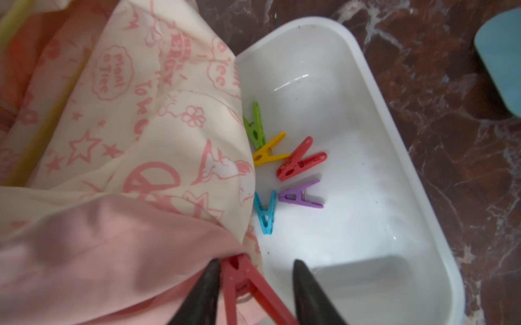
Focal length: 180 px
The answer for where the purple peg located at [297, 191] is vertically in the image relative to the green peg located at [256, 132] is down.
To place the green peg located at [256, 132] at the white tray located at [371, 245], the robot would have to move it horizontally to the right in the image.
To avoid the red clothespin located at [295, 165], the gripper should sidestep left.
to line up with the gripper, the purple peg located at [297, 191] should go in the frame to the left.
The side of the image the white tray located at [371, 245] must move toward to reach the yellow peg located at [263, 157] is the left.
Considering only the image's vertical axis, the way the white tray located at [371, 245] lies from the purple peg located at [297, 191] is down.
